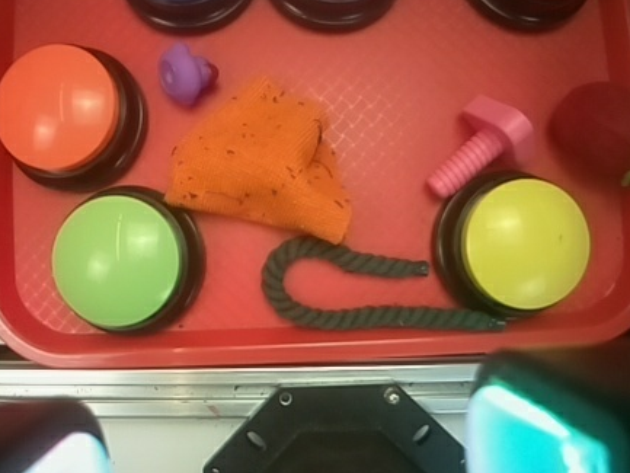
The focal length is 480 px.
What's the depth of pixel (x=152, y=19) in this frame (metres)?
0.288
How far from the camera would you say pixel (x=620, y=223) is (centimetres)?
29.7
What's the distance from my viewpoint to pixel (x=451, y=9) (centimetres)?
30.6
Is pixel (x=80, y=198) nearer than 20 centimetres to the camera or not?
no
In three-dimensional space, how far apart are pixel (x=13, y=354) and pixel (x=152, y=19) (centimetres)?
22.7
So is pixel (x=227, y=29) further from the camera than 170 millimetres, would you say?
yes
